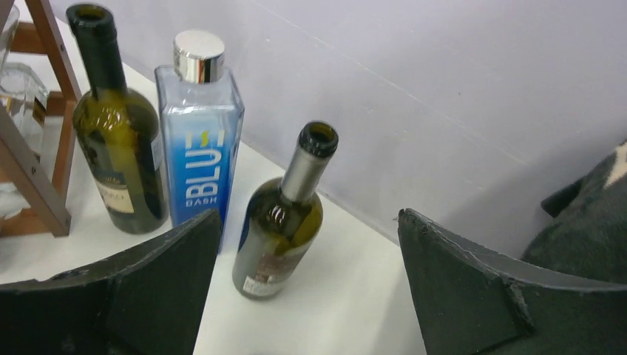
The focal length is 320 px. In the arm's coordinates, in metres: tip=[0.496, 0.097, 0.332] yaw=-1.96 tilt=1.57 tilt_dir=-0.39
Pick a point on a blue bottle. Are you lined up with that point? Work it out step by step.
Blue bottle: at (201, 106)
Going straight down, the gripper lands at: (229, 349)
Gap right in the image ≈ -0.068 m
Gap up in the image ≈ 0.104 m
Image right, in the arm's axes = (cos(yaw), sin(yaw)) = (cos(-1.96), sin(-1.96)) = (-0.379, -0.925)
Image up, in the arm's axes = (-sin(yaw), cos(yaw)) = (0.925, -0.379)
Move = gap right · image right + gap up · image up = -0.068 · (-0.379, -0.925) + 0.104 · (0.925, -0.379) = (0.122, 0.023) m
Target = tip + move = (0.496, 0.097) + (0.122, 0.023) = (0.618, 0.120) m
Distance to move = √(0.122² + 0.023²) = 0.124 m
Lined up (within 0.02 m)? 0.124 ≥ 0.02, so no
